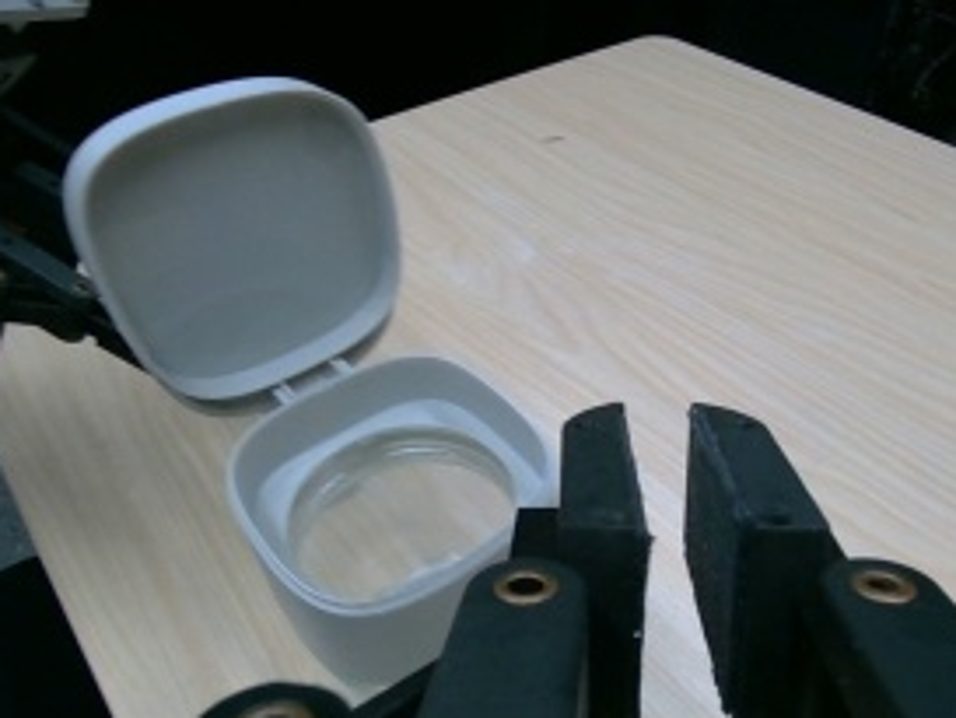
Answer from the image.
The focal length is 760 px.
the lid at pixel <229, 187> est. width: 7.4 cm.
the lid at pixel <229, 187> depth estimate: 18.1 cm.
